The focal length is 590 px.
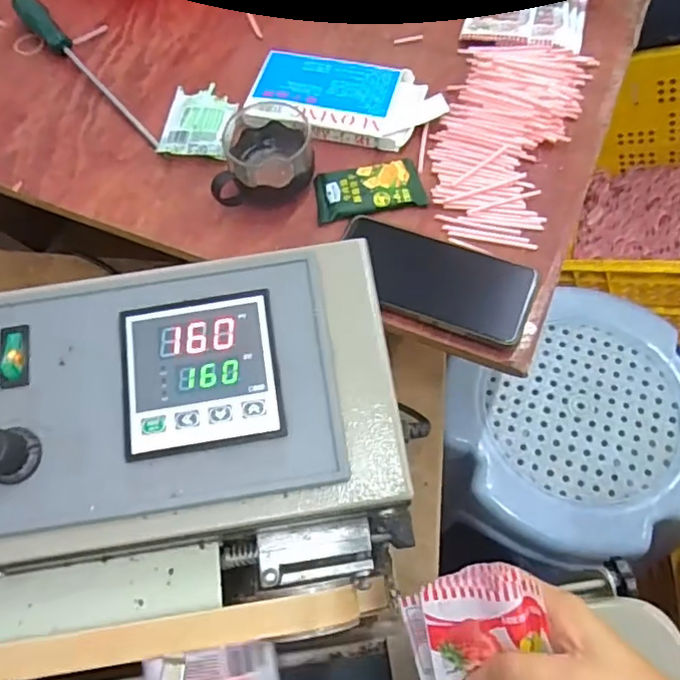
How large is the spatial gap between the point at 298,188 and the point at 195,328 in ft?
0.938

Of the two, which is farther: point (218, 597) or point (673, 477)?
point (673, 477)

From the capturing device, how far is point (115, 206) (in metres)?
0.544

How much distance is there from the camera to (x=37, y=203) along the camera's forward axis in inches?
21.95

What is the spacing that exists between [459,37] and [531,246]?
268mm

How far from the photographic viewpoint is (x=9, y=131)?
0.594 m

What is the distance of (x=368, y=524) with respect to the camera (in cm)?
28.8

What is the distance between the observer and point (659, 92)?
878 millimetres

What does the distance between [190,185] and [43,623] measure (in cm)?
39.2

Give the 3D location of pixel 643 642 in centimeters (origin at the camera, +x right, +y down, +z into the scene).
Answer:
(17.5, 17.4, 34.1)

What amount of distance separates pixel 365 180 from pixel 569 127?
0.652 ft

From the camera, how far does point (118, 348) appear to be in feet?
0.908

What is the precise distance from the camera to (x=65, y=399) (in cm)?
27.0

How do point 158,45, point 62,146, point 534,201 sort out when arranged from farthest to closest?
point 158,45
point 62,146
point 534,201

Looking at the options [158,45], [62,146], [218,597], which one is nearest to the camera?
[218,597]

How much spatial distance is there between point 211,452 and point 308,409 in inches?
1.83

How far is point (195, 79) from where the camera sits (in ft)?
2.020

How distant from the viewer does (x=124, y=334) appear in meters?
0.278

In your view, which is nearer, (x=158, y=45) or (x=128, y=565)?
(x=128, y=565)

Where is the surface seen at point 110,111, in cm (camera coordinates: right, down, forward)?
(-23.1, -23.0, 59.7)

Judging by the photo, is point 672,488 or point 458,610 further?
point 672,488

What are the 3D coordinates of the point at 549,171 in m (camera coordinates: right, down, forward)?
(0.186, -0.150, 0.528)
